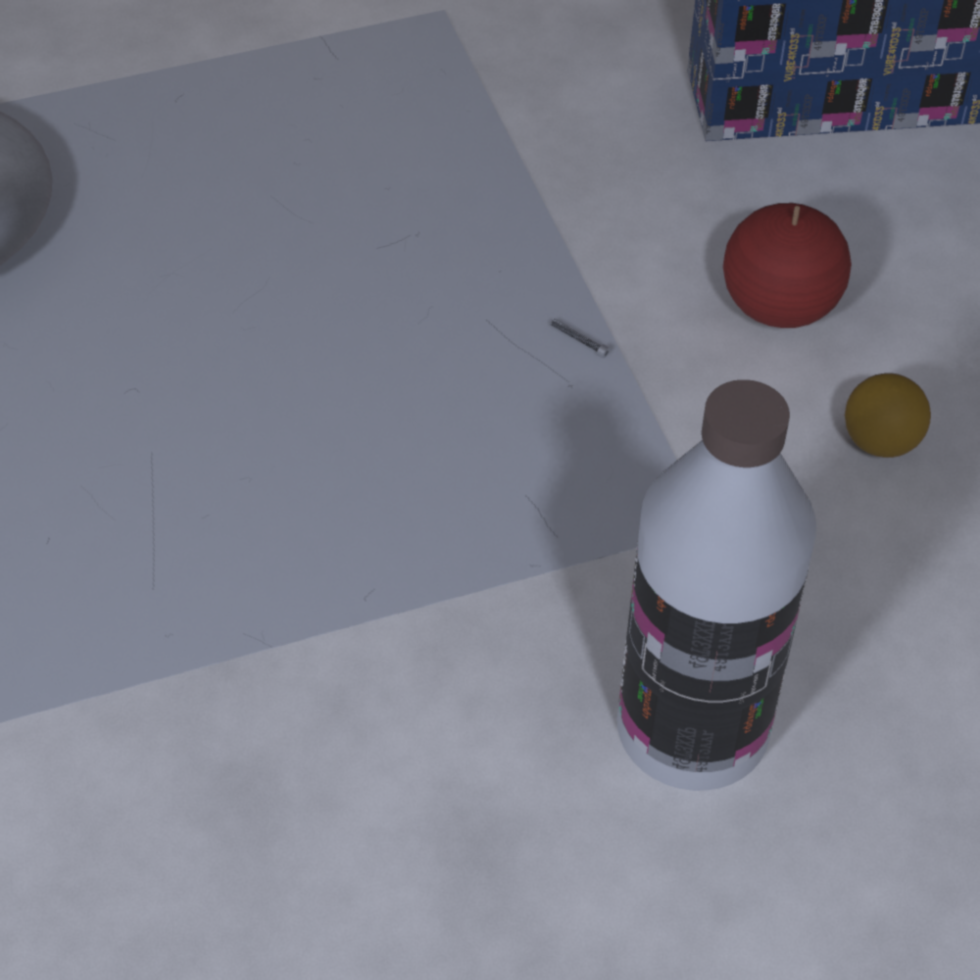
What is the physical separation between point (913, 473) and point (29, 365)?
0.428 meters

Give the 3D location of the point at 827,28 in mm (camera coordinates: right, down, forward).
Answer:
(173, -236, 1075)

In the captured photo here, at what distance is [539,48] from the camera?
46.21 inches

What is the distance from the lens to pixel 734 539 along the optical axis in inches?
29.85

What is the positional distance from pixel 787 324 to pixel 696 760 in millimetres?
258

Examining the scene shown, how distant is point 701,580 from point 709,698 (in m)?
0.075

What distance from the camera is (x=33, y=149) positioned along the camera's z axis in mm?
1089

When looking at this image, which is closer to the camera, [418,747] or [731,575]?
[731,575]

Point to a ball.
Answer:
[887,415]

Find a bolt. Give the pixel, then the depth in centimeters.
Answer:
[581,338], 103.2 centimeters

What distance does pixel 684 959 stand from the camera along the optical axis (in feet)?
2.732

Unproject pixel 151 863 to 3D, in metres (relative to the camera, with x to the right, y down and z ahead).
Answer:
(-0.138, 0.152, 0.855)

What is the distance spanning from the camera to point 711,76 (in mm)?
1096

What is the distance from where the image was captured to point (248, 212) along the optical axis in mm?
1089

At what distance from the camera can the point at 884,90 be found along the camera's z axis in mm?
1113

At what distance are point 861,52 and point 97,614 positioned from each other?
1.608 feet

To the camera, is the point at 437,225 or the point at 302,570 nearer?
the point at 302,570

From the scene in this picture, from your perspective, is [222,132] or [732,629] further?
[222,132]

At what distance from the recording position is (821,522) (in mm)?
969
